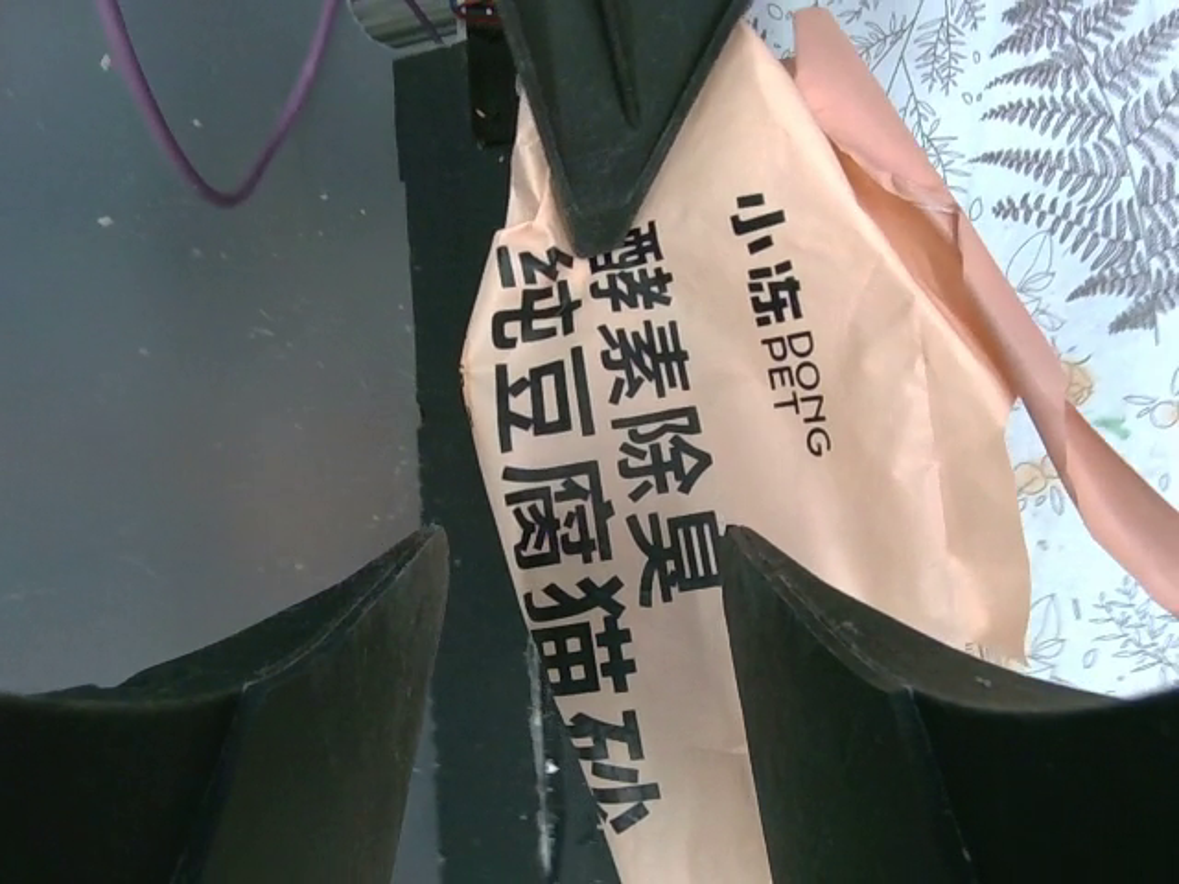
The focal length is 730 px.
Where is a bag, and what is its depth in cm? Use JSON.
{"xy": [796, 358], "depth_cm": 18.2}
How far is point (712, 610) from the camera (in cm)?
17.4
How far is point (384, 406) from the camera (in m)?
0.361
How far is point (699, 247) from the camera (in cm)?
18.8
